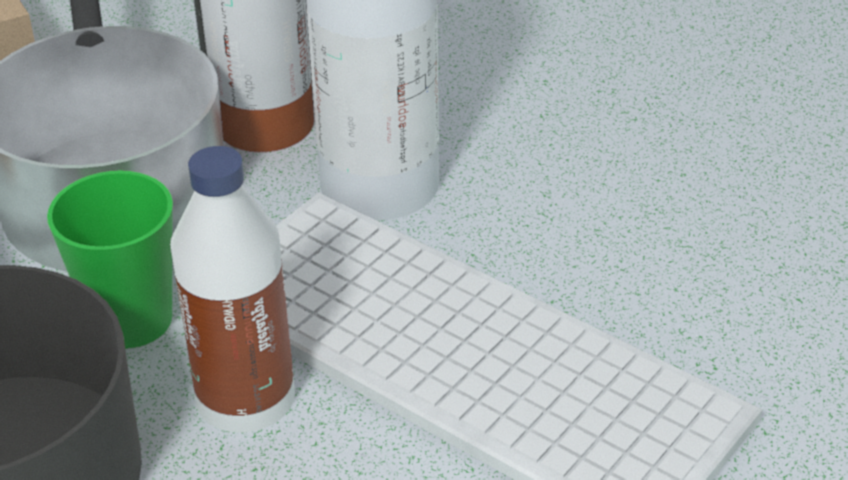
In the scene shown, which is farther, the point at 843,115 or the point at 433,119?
the point at 843,115

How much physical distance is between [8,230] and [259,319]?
275 millimetres

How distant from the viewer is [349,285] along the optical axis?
1033mm

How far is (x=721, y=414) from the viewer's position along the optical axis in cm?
93.9

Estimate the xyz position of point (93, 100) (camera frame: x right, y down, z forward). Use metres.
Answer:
(-0.250, -0.106, 1.170)

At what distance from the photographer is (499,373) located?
3.177 feet

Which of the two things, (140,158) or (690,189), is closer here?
(140,158)

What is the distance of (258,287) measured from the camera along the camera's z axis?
2.911 ft

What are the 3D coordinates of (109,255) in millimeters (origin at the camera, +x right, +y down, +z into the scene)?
(-193, 9, 947)

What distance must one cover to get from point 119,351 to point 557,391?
269 mm

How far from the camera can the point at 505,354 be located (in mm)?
981

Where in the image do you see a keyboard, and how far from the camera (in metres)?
(492, 360), 0.977 metres

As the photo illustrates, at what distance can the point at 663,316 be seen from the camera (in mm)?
1030

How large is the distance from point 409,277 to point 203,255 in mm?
204

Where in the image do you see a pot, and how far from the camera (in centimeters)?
(98, 118), 118.0 centimeters

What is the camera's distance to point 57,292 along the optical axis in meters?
0.936

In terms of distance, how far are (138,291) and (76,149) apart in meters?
0.235

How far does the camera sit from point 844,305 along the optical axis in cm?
103.5

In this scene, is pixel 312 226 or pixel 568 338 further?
pixel 312 226
